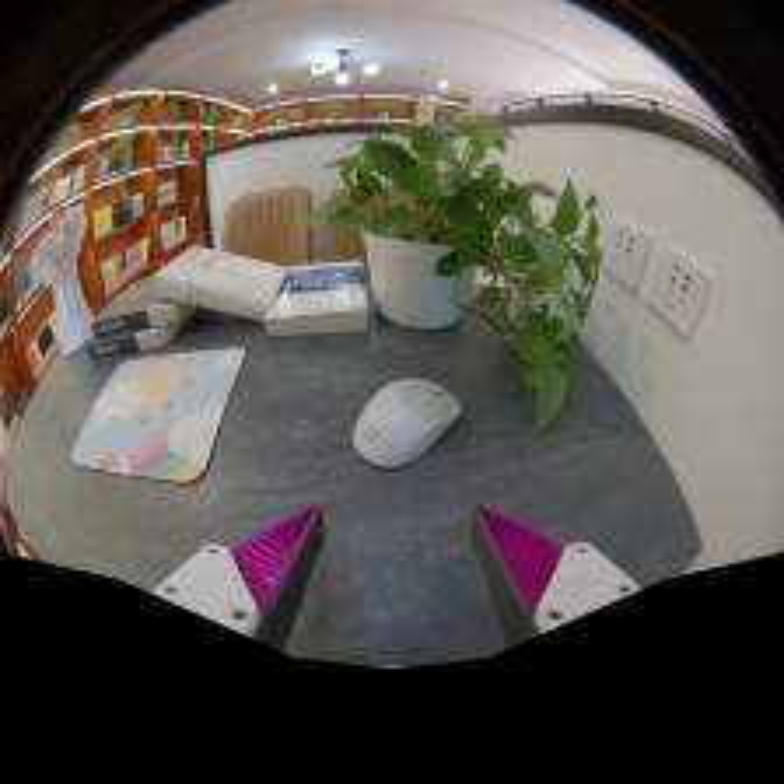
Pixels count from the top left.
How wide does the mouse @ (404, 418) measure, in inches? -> Something like 2.4 in.
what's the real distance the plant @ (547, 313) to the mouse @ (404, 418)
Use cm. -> Straight line: 21.3 cm.
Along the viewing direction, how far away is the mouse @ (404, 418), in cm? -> The depth is 24.8 cm.
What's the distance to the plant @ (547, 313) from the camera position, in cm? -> I'd estimate 31.3 cm.
